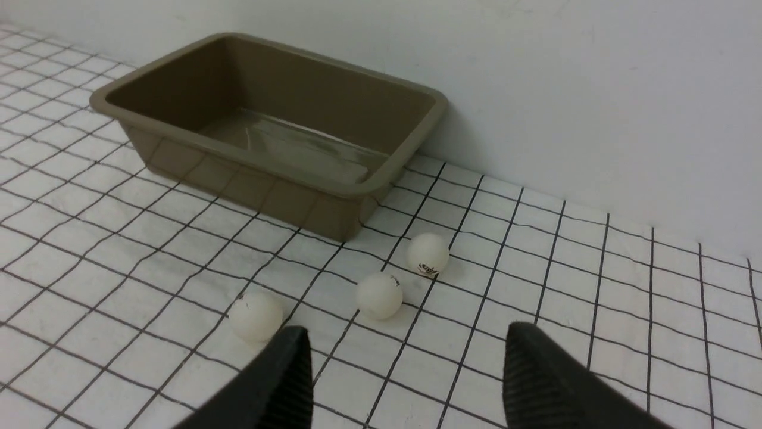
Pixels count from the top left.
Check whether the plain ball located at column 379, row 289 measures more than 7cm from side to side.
No.
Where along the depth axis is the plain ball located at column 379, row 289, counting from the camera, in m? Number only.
0.410
